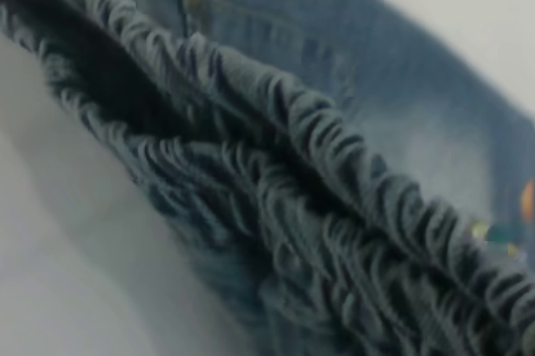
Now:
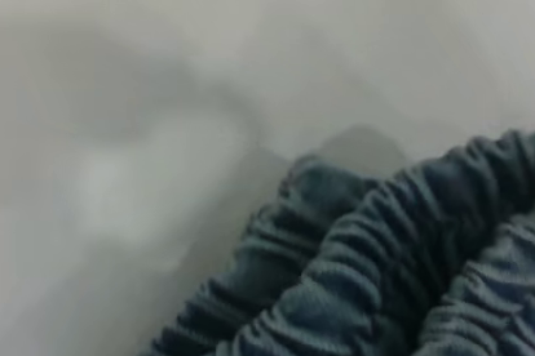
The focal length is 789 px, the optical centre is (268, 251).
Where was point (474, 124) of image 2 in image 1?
out of view
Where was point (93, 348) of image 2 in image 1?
out of view
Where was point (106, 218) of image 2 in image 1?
out of view
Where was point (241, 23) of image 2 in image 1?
out of view
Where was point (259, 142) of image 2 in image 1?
out of view
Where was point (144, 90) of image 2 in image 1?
out of view
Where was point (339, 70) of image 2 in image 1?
out of view
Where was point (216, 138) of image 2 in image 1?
out of view
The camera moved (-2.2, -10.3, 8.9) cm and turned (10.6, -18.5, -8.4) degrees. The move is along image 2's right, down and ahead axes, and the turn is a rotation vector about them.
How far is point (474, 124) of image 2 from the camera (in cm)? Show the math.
Match in image 1: out of view, so can't triangulate
Estimated depth ~ 22.7 cm
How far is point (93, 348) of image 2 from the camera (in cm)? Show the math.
Match in image 1: out of view, so can't triangulate
Estimated depth ~ 18.4 cm
